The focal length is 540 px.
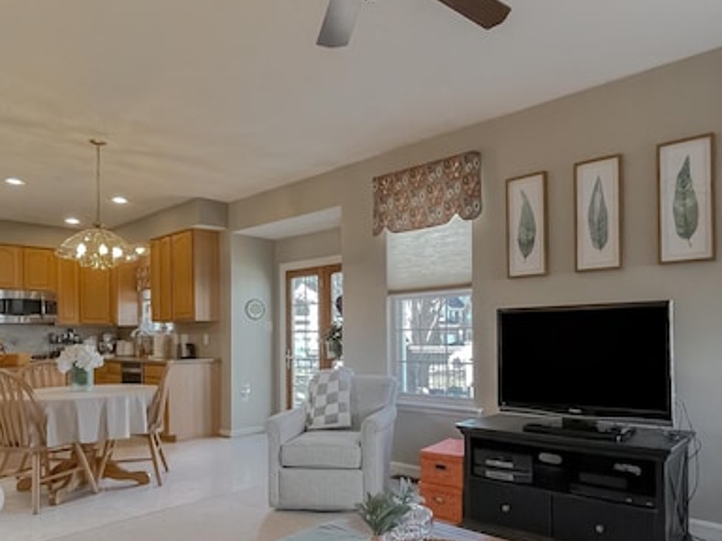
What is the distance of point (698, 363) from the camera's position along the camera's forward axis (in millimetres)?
2698

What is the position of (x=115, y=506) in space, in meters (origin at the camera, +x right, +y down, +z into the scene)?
(-1.63, 1.61, 3.78)

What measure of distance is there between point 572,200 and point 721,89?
0.97m

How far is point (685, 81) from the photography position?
290 centimetres

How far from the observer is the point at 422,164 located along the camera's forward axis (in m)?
4.27

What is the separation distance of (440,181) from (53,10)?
238 centimetres

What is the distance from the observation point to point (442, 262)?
165 inches

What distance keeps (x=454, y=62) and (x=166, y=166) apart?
3.06 m

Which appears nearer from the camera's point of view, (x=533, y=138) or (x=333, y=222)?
(x=533, y=138)

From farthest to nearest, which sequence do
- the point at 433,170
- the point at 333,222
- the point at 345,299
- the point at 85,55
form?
the point at 333,222, the point at 345,299, the point at 433,170, the point at 85,55

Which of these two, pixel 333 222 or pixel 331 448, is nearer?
pixel 331 448

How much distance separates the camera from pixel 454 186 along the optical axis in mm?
3954

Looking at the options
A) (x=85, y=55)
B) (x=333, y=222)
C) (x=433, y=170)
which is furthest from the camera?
(x=333, y=222)

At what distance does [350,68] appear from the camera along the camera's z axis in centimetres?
325

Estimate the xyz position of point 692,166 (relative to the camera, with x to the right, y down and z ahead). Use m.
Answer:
(1.82, -0.57, 2.80)

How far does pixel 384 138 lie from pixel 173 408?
150 inches

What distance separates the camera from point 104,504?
3832 mm

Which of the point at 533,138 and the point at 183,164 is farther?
the point at 183,164

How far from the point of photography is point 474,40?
2.87 meters

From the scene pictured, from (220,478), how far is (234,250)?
2.84m

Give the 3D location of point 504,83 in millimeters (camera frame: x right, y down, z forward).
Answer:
(893, -1126, 3328)

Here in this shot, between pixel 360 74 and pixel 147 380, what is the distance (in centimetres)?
470

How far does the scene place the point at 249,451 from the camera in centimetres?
539
